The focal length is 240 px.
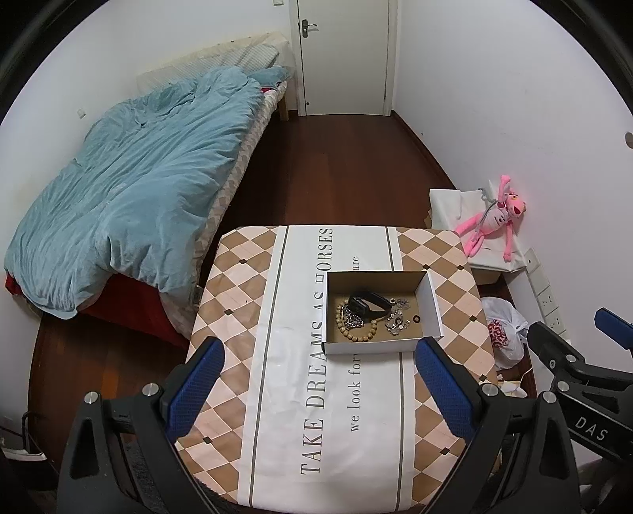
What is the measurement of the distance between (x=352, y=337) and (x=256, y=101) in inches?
46.36

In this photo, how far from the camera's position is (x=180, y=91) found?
1196 millimetres

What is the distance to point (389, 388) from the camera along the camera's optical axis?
1.127 feet

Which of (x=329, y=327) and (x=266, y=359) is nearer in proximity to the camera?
(x=266, y=359)

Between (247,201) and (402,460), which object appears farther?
(247,201)

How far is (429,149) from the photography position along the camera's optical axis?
148.9 centimetres

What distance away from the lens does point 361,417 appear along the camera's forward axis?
32.0cm

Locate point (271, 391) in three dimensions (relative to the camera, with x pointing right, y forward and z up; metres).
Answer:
(-0.075, 0.349, -0.197)

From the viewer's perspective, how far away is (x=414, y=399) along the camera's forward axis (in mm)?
329

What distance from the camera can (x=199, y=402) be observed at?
0.259 feet

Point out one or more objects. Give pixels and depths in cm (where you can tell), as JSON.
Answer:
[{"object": "wooden bead bracelet", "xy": [356, 338]}, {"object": "shallow white cardboard box", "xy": [433, 305], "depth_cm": 35.2}, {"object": "blue duvet", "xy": [131, 190], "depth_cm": 41.6}, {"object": "black wristband", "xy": [366, 303], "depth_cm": 39.2}, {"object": "white plastic bag", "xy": [505, 330], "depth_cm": 61.7}, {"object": "pink plush toy", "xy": [495, 218], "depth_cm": 75.8}]

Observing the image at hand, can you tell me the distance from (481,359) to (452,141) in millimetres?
1310

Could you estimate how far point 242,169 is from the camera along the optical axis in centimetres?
79.4

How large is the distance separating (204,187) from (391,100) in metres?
2.268

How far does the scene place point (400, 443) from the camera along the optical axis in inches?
11.34

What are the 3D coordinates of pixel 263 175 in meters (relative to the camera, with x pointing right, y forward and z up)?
(-0.354, 1.469, 0.607)

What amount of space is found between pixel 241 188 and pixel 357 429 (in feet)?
4.641

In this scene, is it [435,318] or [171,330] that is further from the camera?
[171,330]
